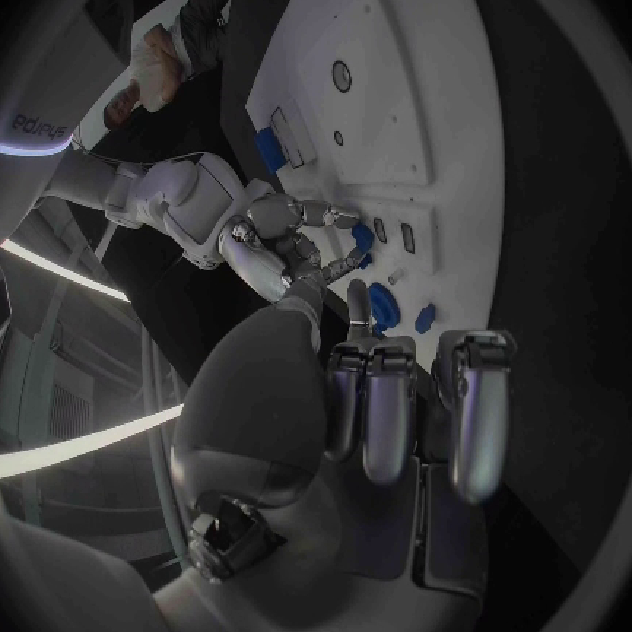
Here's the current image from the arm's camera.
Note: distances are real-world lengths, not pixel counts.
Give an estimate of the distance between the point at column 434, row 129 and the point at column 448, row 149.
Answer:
1.4 cm
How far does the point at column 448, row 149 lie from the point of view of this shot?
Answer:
9.1 cm
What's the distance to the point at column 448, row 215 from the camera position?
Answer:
11.9 cm
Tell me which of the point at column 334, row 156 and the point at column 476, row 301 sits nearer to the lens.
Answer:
the point at column 476, row 301
